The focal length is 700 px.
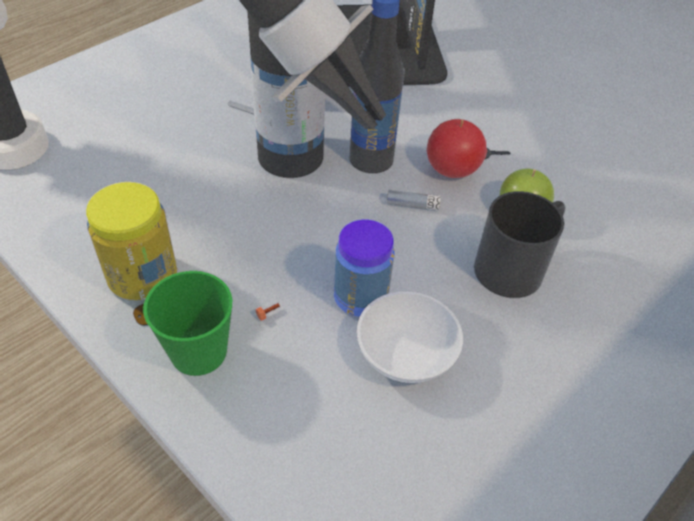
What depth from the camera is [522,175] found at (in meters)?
0.835

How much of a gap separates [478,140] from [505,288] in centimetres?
20.3

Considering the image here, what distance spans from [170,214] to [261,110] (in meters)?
0.167

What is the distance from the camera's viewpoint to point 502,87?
41.32 inches

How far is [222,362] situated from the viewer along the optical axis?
71.6 centimetres

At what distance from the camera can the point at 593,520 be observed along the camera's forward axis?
627mm

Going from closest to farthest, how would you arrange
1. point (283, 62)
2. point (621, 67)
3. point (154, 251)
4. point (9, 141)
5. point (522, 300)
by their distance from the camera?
point (283, 62)
point (154, 251)
point (522, 300)
point (9, 141)
point (621, 67)

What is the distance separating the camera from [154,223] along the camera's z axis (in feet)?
2.302

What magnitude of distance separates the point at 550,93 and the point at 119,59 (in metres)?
0.651

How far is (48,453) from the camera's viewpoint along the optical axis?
55.05 inches

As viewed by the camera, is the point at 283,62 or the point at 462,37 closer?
the point at 283,62

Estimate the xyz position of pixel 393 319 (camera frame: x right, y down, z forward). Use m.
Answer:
(0.050, 0.063, 0.750)

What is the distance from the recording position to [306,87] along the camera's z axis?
2.630 feet

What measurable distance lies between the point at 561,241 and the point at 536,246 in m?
0.143

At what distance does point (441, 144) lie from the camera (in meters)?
0.868

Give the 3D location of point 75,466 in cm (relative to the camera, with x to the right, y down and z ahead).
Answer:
(-53.9, 40.8, 138.3)

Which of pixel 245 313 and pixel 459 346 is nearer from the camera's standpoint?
pixel 459 346
